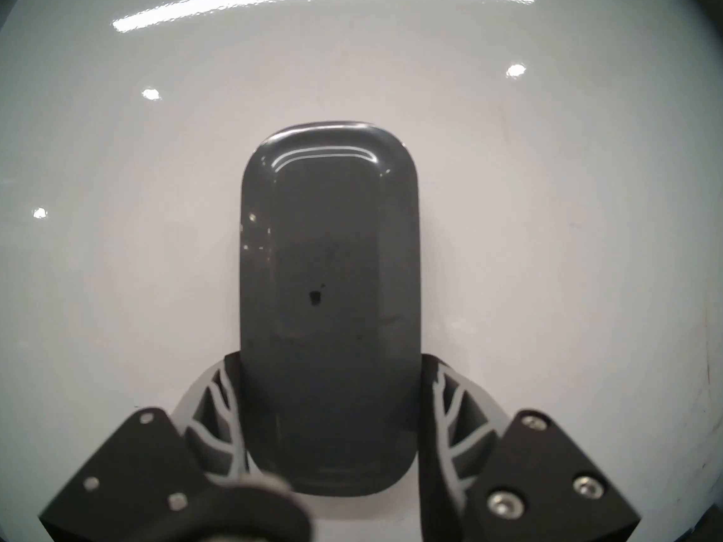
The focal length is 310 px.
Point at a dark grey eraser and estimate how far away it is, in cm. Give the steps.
Position in the image: (328, 306)
Edge pixels: (329, 122), (331, 496)
Size in the image = √((331 − 329)² + (496 − 122)²) = 374 px
True size ≈ 12.5 cm
Distance from the camera = focal length × true size / size in the image = 310 × 12.5 / 374 = 10.4 cm
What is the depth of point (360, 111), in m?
0.114
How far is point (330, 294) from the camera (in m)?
0.094
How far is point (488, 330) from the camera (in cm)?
11.3
